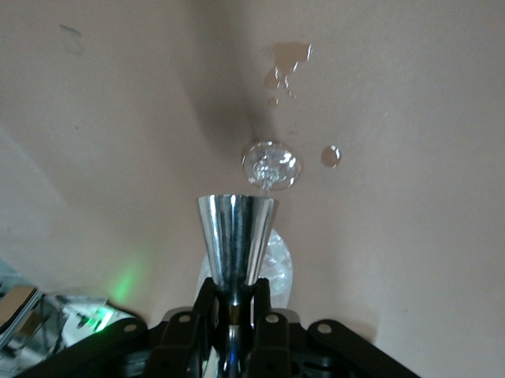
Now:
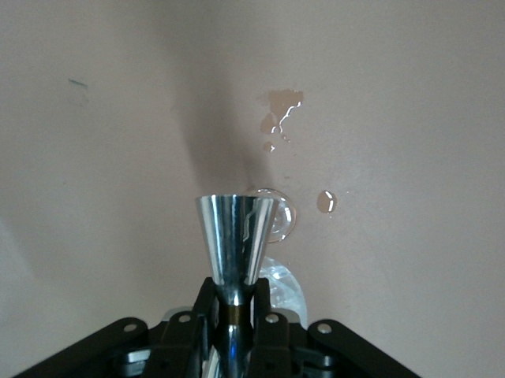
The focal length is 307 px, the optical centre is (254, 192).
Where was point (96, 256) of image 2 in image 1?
[117, 192]
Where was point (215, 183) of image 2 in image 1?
[219, 135]
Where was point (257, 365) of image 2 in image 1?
on the gripper
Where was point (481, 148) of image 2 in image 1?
out of view
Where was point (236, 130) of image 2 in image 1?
[239, 83]
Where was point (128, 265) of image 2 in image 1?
[146, 201]
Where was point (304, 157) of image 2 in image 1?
[309, 113]
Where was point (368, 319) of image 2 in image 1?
[363, 256]
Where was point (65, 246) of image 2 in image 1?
[88, 183]
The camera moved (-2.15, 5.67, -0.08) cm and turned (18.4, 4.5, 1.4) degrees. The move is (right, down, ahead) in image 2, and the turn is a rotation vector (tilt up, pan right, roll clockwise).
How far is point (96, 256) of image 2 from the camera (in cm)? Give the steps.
Same point in image 1: (117, 192)
Lens distortion: small
With the camera's turn undone = (117, 192) rotated by (-18.4, -4.5, -1.4) degrees = (79, 300)
Shift in y = 300 - 256 = 44 px
Pixels from centre = 300 - 192 = 108 px
Depth = (focal length · move down - pixels from centre · move ahead) / shift = (307 · 5.67 - 108 · (-0.08)) / 44 = (1740.69 - (-8.64)) / 44 = 1749.33 / 44 = 39.8 cm
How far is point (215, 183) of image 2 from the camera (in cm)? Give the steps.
Same point in image 1: (219, 135)
Lens distortion: small
With the camera's turn undone = (219, 135) rotated by (-18.4, -4.5, -1.4) degrees = (194, 236)
Shift in y = 236 - 183 = 53 px
Pixels from centre = 236 - 192 = 44 px
Depth = (focal length · move down - pixels from centre · move ahead) / shift = (307 · 5.67 - 44 · (-0.08)) / 53 = (1740.69 - (-3.52)) / 53 = 1744.21 / 53 = 32.9 cm
